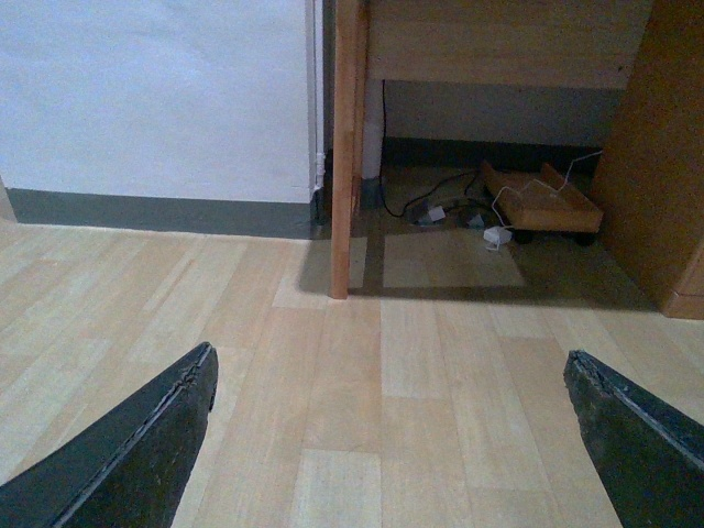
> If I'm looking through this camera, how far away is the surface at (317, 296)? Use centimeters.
Roughly 103.1cm.
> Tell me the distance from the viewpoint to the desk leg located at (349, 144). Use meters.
That's 0.818m.
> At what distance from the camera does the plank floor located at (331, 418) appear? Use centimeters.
72.8cm from the camera.
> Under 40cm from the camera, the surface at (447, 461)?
no
